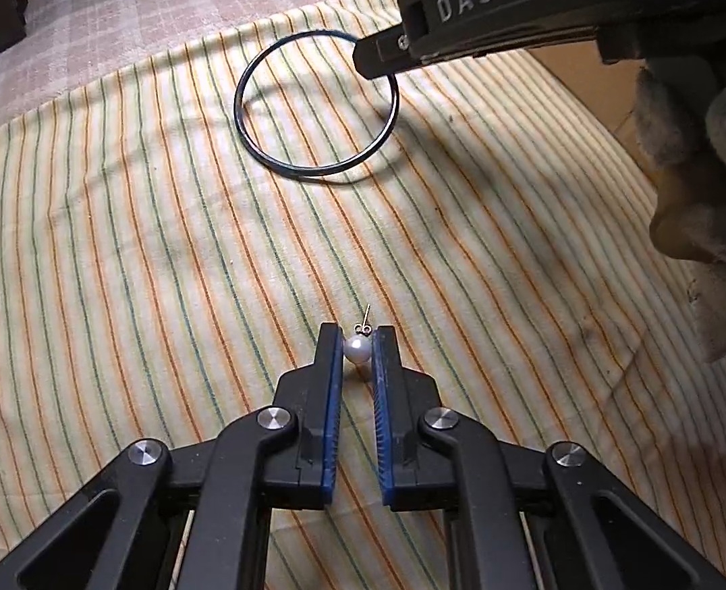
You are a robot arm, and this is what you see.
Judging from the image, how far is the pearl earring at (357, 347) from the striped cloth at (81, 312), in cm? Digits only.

9.6

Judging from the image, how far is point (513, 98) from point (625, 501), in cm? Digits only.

19.2

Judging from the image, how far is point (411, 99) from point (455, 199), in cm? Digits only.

5.6

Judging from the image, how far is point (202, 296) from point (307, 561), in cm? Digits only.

9.1

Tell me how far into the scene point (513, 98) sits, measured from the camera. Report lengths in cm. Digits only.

18.5

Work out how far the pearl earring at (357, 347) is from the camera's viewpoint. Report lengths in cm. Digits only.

12.1

